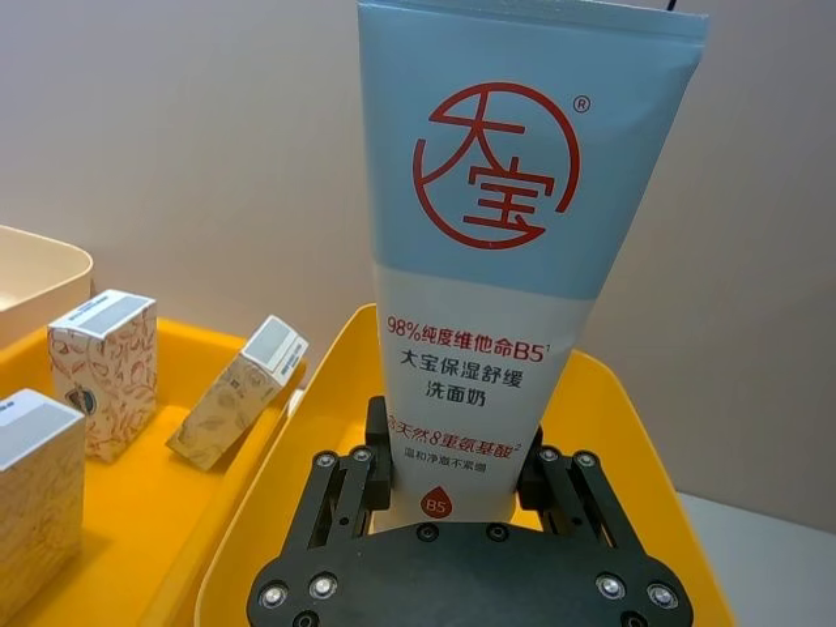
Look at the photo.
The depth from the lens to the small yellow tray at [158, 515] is 320 mm.
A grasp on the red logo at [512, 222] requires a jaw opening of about 30 mm.
